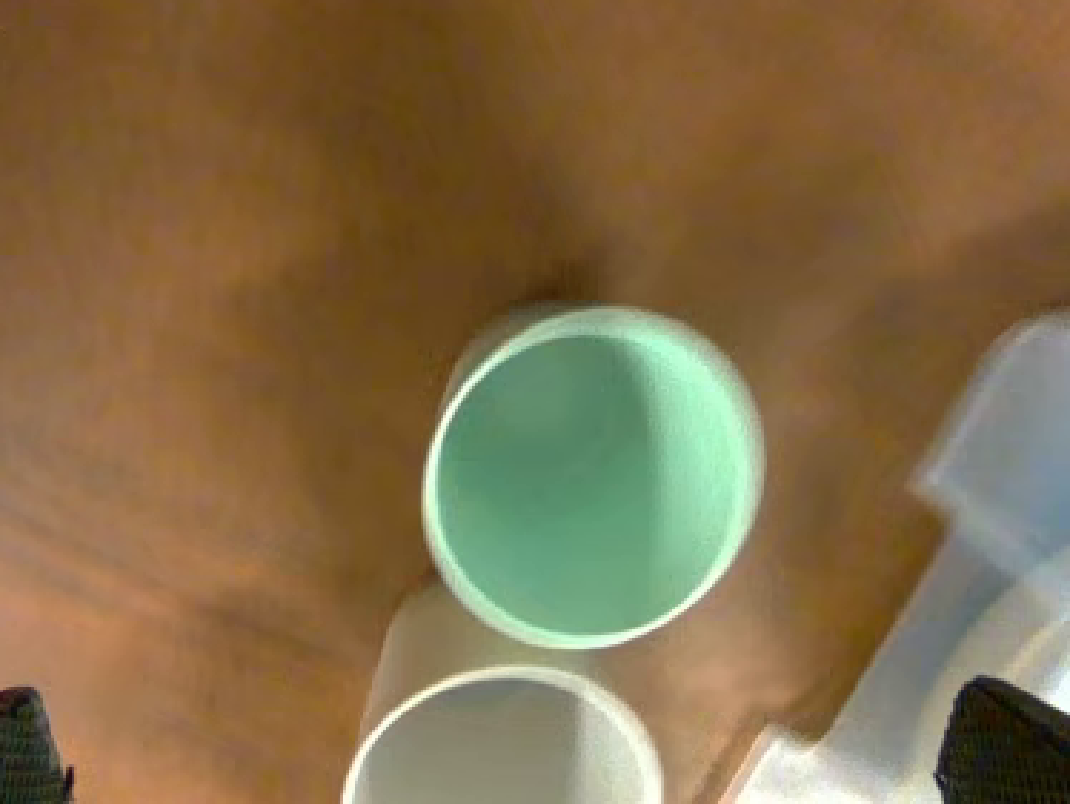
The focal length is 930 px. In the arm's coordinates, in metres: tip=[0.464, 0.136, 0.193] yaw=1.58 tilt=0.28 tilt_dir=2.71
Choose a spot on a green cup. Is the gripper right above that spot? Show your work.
Green cup: pixel (593, 473)
Spot straight below the gripper: (431, 386)
Offset right in the picture ≈ 0.052 m
Offset up in the picture ≈ -0.028 m
Picture right, in the arm's axes = (cos(yaw), sin(yaw)) = (cos(1.58), sin(1.58)) = (-0.009, 1.000)
Picture up, in the arm's axes = (-sin(yaw), cos(yaw)) = (-1.000, -0.009)
Move = offset right * picture right + offset up * picture up = 0.052 * (-0.009, 1.000) + (-0.028) * (-1.000, -0.009) = (0.028, 0.052) m
New position = tip + move = (0.464, 0.136) + (0.028, 0.052) = (0.492, 0.188) m
Length of the move = sqrt(0.028^2 + 0.052^2) = 0.059 m
Lined up (within 0.02 m)? 0.059 >= 0.02, so no
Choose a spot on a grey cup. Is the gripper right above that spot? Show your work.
Grey cup: pixel (507, 802)
Spot straight below the gripper: (431, 386)
Offset right in the picture ≈ 0.020 m
Offset up in the picture ≈ -0.115 m
Picture right, in the arm's axes = (cos(yaw), sin(yaw)) = (cos(1.58), sin(1.58)) = (-0.009, 1.000)
Picture up, in the arm's axes = (-sin(yaw), cos(yaw)) = (-1.000, -0.009)
Move = offset right * picture right + offset up * picture up = 0.020 * (-0.009, 1.000) + (-0.115) * (-1.000, -0.009) = (0.115, 0.021) m
New position = tip + move = (0.464, 0.136) + (0.115, 0.021) = (0.579, 0.157) m
Length of the move = sqrt(0.115^2 + 0.021^2) = 0.117 m
Lined up (within 0.02 m)? 0.117 >= 0.02, so no
